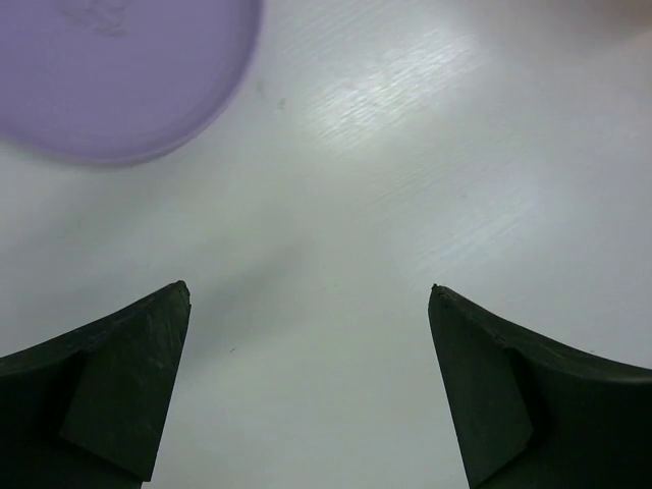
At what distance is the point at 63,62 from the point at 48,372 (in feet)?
0.780

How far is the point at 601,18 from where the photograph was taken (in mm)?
288

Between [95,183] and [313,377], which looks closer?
[95,183]

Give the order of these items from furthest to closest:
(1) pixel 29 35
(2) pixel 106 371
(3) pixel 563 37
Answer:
(3) pixel 563 37
(1) pixel 29 35
(2) pixel 106 371

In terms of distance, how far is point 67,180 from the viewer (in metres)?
0.258

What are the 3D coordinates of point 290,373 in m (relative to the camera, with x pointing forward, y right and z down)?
(0.315, -0.031, 0.102)

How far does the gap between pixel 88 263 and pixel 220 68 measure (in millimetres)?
158

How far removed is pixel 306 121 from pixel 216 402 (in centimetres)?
22.2

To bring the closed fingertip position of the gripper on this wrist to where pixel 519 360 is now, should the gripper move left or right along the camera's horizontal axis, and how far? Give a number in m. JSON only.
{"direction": "right", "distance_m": 0.045}

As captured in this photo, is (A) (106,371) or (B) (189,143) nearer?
(A) (106,371)

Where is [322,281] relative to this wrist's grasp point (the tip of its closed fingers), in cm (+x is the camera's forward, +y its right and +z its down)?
(15.1, 0.1, 0.9)

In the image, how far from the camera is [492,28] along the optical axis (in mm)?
277

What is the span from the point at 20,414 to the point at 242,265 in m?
0.223

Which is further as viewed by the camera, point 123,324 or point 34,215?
point 34,215

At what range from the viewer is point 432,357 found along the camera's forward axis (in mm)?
333

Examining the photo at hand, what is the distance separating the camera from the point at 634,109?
0.308 m

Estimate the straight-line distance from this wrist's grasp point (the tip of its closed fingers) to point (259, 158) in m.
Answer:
0.151

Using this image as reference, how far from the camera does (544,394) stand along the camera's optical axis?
0.071m

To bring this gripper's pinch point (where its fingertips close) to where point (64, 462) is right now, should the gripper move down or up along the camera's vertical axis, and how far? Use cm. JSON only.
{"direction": "down", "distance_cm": 2.4}

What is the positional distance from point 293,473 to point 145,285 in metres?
0.203

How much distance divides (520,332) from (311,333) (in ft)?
0.745

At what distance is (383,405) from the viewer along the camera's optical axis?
0.337 m

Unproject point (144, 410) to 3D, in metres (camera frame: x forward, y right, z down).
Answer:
(0.110, -0.051, 0.046)

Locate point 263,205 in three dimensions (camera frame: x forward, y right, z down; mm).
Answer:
(280, -47, -28)

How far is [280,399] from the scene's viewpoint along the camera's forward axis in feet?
1.047

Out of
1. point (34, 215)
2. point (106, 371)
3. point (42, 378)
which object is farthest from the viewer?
point (34, 215)

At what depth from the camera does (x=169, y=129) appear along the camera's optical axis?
0.827 feet
